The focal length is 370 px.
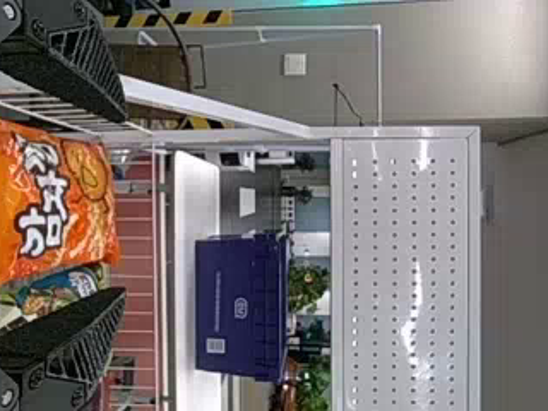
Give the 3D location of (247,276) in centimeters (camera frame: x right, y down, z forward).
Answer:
(-9.8, 26.0, 136.0)

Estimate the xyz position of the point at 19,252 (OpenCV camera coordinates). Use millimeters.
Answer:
(-219, 41, 314)

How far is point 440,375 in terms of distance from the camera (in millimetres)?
487

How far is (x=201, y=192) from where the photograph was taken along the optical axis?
148.0cm

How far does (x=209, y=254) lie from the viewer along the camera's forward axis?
1385 millimetres

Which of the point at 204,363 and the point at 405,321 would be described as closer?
the point at 405,321

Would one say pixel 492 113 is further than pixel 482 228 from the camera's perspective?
No

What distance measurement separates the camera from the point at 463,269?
0.48 m

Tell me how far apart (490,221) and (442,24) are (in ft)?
5.33

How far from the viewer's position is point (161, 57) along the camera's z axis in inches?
57.55

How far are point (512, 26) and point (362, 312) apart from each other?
2211 millimetres

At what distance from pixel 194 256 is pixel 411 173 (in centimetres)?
104.7

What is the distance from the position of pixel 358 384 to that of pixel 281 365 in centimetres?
93.8

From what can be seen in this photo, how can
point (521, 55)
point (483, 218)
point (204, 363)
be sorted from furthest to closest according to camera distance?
point (483, 218) > point (521, 55) > point (204, 363)

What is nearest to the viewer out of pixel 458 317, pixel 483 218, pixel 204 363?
pixel 458 317

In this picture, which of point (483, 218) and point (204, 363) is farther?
point (483, 218)

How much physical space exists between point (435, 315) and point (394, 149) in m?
0.22

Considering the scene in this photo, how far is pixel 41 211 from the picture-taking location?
334mm

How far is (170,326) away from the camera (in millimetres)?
1214

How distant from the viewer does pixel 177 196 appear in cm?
121.9

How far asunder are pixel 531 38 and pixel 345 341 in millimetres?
2252

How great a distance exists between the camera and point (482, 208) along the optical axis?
298.9 centimetres

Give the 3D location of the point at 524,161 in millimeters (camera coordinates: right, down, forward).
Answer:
(1665, -291, 2463)
